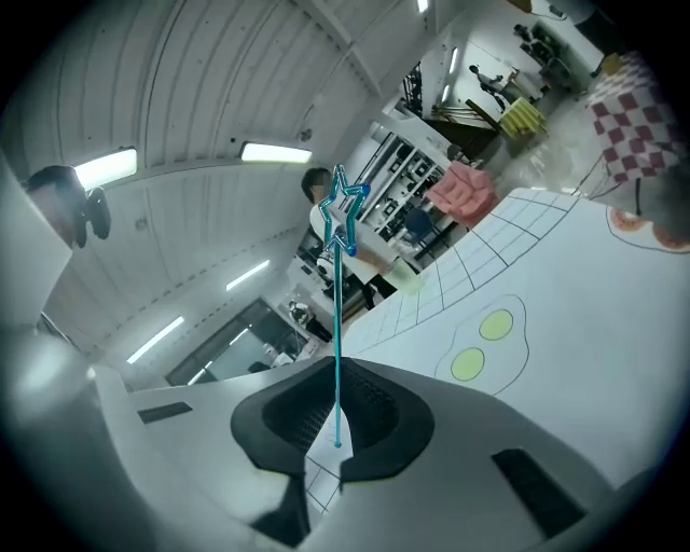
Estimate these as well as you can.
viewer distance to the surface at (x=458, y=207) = 1.6 m
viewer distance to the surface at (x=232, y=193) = 1.9 m
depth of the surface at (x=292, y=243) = 5.0 m
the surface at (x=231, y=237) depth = 2.5 m
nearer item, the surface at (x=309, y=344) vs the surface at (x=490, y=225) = the surface at (x=490, y=225)
